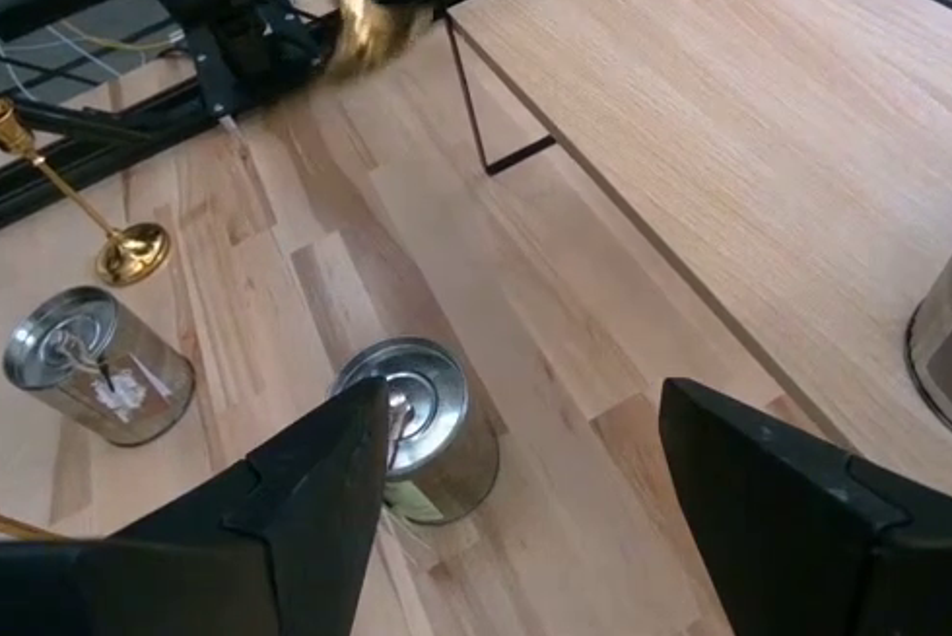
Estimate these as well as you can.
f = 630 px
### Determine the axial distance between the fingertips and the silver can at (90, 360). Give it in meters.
0.242

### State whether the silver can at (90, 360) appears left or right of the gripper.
left

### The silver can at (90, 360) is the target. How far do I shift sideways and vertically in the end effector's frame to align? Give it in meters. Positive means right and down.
[-0.245, 0.113]

